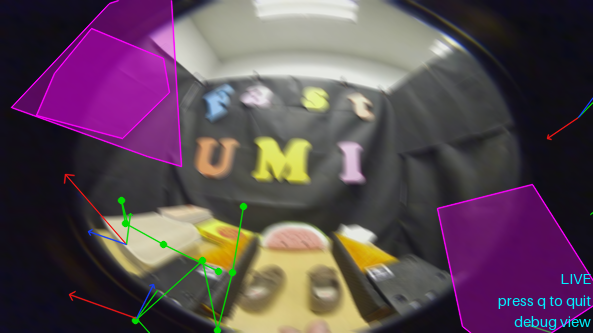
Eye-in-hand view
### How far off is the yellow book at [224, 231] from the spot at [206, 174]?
About 55 cm

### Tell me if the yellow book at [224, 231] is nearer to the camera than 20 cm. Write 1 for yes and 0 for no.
0

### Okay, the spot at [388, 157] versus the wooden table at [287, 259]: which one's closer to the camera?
The wooden table at [287, 259]

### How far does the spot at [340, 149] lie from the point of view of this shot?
About 99 cm

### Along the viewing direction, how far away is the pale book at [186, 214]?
About 55 cm

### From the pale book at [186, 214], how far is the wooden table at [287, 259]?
About 55 cm

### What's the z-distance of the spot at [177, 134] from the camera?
About 91 cm

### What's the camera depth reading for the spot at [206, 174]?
About 92 cm

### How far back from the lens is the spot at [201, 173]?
About 91 cm

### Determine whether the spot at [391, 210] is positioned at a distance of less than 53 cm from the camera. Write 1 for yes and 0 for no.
0

